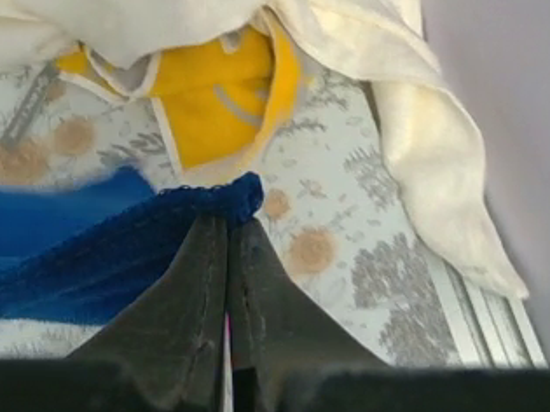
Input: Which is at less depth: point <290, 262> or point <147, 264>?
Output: point <147, 264>
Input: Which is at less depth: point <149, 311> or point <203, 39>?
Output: point <149, 311>
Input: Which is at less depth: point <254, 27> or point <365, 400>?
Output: point <365, 400>
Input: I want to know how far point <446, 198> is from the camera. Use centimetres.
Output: 50.7cm
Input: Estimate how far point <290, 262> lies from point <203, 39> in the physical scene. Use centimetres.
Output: 15.6cm
